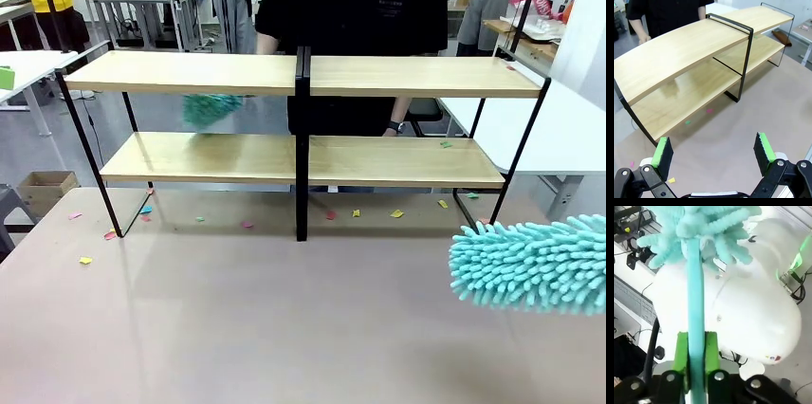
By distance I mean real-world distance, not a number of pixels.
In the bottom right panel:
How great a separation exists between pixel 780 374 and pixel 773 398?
83.28 inches

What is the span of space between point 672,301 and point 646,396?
0.220 m

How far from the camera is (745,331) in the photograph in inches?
11.44

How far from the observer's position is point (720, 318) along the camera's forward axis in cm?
29.1

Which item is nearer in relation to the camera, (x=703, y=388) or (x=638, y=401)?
(x=638, y=401)

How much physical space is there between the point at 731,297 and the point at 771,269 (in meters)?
0.139

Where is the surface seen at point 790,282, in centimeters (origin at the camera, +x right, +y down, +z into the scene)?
(21.7, -6.0, 58.3)

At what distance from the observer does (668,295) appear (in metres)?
0.307

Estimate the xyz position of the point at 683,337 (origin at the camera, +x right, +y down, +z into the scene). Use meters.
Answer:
(-0.018, 0.020, 0.132)

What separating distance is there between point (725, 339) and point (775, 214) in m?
0.398

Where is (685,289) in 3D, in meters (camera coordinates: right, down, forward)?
(-0.038, -0.022, 0.299)

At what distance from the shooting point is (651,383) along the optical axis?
0.101 meters

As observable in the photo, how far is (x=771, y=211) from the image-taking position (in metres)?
0.536

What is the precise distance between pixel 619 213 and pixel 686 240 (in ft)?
1.794

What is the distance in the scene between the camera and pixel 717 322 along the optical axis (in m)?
0.294

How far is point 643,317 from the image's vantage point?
37.59 inches

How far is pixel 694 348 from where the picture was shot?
0.123 metres

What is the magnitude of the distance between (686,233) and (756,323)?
7.65 inches

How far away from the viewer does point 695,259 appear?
0.124m

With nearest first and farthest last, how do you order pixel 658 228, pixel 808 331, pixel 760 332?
pixel 760 332
pixel 658 228
pixel 808 331

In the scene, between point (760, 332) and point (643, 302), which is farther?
point (643, 302)

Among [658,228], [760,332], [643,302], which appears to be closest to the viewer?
[760,332]
